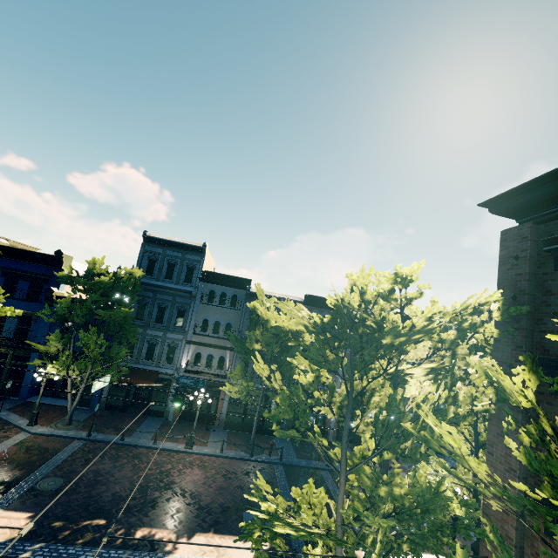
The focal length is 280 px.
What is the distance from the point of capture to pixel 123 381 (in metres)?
20.5

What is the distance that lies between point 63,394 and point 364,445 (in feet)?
77.8

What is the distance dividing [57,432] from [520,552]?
72.7 ft

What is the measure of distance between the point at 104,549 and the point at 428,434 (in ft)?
44.9

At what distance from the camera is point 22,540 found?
9.94 m

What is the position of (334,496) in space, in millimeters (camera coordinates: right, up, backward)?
(3184, -12512, -16047)

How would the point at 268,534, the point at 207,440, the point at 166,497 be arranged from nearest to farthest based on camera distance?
the point at 268,534 < the point at 166,497 < the point at 207,440

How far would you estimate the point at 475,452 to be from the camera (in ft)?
36.2

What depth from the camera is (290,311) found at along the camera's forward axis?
8047 millimetres

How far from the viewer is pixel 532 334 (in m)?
7.25

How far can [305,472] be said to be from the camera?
18047mm

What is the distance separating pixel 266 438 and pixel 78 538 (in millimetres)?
13392

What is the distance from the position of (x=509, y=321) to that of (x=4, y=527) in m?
11.7

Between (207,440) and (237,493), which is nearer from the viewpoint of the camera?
(237,493)

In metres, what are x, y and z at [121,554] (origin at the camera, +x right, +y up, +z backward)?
(-5.71, -9.98, -10.12)

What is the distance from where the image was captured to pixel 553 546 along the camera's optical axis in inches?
236

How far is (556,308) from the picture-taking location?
22.5ft

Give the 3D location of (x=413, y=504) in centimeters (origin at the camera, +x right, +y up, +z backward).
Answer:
(313, -524, -649)

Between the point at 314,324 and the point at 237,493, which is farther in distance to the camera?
the point at 237,493

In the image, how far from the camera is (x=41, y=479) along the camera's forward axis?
13164mm

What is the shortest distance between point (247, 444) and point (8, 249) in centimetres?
2355

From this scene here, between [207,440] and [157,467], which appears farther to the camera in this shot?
[207,440]

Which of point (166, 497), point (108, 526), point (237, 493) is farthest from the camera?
point (237, 493)
